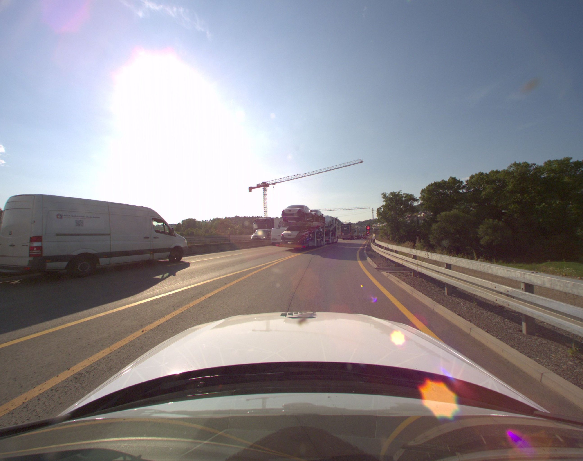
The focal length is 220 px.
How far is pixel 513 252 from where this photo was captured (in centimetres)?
7423

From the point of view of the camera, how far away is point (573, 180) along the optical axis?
6560cm

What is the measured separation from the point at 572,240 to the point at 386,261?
86999 mm

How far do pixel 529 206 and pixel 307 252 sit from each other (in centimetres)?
8842

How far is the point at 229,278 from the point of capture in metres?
6.92

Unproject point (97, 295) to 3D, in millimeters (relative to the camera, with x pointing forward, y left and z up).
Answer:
(5129, 4655, -1535)

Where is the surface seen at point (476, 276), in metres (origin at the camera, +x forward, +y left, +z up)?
(3.90, -3.23, -0.84)

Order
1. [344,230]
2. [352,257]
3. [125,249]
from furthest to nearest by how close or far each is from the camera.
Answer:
[344,230], [352,257], [125,249]

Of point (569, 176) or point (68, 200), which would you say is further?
point (569, 176)

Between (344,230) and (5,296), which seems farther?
(344,230)

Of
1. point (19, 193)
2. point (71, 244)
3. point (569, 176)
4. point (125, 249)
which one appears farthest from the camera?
point (569, 176)

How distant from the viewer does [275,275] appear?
24.9 feet

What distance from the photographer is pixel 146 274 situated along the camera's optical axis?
7.58 metres

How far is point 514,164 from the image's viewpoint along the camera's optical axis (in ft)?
227

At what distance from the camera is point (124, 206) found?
8.51m

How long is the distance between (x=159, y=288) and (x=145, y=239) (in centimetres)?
425

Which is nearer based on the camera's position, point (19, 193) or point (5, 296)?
point (5, 296)

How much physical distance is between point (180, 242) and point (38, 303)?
21.3 feet

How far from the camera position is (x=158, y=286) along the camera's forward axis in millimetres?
6048

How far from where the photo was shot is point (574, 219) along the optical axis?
64688 millimetres

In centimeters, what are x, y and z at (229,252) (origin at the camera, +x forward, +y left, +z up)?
(1627, 494, -170)

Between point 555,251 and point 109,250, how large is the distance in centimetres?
9610

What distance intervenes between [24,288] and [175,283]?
385cm
